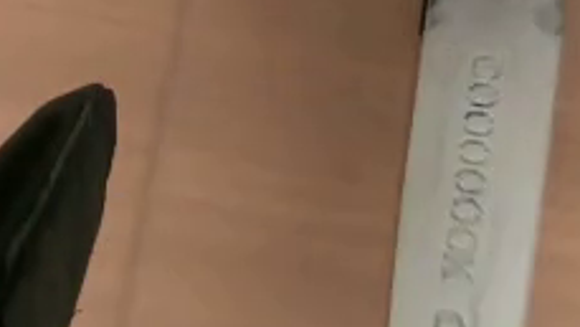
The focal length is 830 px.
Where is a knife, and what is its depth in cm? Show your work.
Pixel: (479, 150)
Edge pixels: (420, 62), (558, 79)
Apparent size = √((558 - 420)² + (79 - 62)²) = 139 px
True size ≈ 4.7 cm
Depth = focal length · true size / apparent size = 830 · 4.7 / 139 = 28.1 cm
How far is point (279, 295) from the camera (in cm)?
27.7
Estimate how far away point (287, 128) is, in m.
0.29
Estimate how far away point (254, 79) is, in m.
0.29
